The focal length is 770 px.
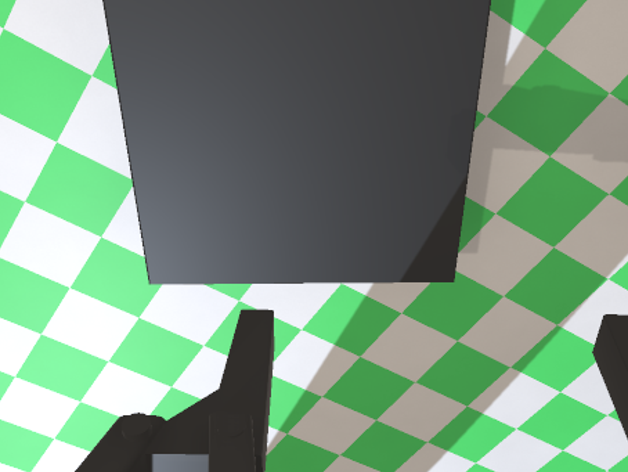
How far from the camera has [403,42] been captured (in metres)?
0.238

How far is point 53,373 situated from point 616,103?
0.271 metres

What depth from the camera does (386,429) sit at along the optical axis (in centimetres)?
38.9

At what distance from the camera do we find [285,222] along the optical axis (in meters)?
0.279

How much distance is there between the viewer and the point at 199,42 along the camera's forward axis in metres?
0.238

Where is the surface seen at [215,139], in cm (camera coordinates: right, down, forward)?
(-3.3, -3.3, 25.8)

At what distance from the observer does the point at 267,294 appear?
0.335m

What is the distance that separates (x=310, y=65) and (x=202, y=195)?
6.3cm

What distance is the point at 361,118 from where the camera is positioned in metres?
0.254

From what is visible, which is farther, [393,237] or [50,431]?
[50,431]

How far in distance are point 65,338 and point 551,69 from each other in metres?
0.236

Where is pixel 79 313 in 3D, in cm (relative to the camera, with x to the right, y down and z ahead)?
(-10.2, 3.4, 34.1)

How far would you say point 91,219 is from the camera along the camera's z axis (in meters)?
0.310

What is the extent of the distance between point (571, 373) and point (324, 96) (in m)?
0.200

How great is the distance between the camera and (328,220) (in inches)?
10.98
